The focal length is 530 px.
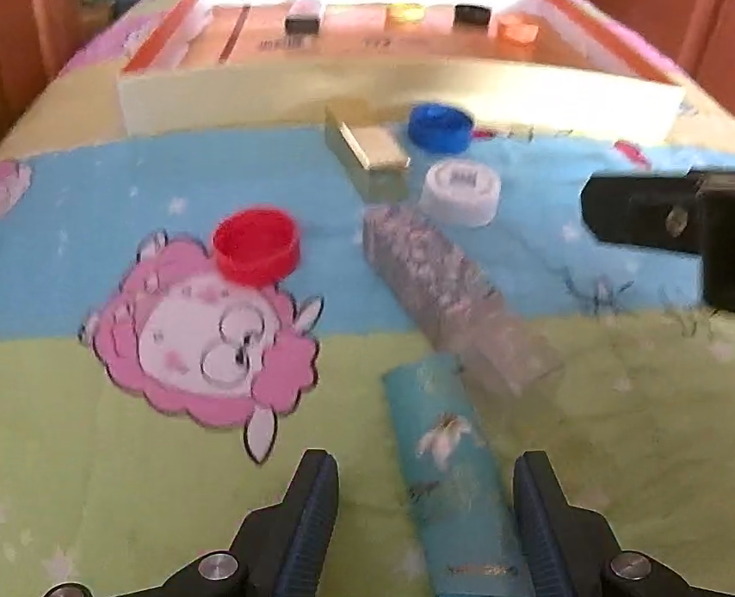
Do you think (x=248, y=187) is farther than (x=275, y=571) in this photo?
Yes

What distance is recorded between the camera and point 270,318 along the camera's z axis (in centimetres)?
16.8

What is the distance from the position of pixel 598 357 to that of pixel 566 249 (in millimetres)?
52

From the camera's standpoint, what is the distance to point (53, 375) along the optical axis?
147 millimetres

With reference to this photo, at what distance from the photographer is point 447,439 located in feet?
0.390

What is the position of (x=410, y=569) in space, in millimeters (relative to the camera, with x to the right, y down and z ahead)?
(9, 64, 114)

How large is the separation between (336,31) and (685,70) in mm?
628

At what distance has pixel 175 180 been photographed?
0.217m

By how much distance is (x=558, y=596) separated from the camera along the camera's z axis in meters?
0.072

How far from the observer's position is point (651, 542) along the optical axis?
115mm

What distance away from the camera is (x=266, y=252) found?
0.183 meters

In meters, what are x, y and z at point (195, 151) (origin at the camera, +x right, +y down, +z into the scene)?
(-0.081, -0.068, 0.233)

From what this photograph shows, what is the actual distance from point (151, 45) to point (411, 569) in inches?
11.63

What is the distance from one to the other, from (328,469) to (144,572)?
0.182 ft

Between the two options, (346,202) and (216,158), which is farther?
(216,158)

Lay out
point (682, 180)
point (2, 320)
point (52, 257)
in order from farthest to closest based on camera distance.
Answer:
point (52, 257) → point (2, 320) → point (682, 180)

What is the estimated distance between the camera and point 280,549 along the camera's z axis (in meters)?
0.084

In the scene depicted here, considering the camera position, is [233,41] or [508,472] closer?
[508,472]

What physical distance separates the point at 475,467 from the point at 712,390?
3.84 inches

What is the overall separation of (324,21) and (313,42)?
0.051 meters

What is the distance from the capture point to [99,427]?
13.6 centimetres

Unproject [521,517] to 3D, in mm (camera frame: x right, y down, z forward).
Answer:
(33, 48, 105)

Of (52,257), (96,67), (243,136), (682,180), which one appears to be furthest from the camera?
(96,67)
